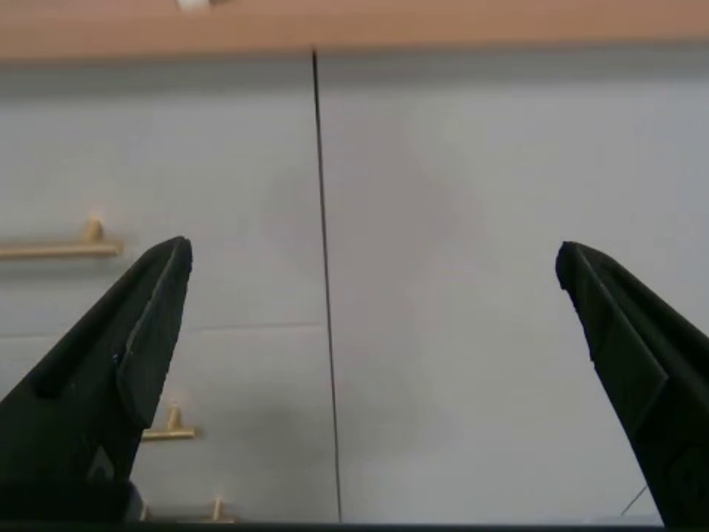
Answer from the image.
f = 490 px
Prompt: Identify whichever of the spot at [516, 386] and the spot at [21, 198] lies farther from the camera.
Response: The spot at [516, 386].

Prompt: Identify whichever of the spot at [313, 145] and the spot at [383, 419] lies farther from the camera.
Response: The spot at [383, 419].

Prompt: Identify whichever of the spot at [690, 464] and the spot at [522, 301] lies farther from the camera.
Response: The spot at [522, 301].

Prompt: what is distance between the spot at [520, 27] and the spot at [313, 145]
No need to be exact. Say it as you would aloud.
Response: Five inches.

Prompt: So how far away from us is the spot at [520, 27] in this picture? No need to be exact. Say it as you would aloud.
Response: Nine inches.

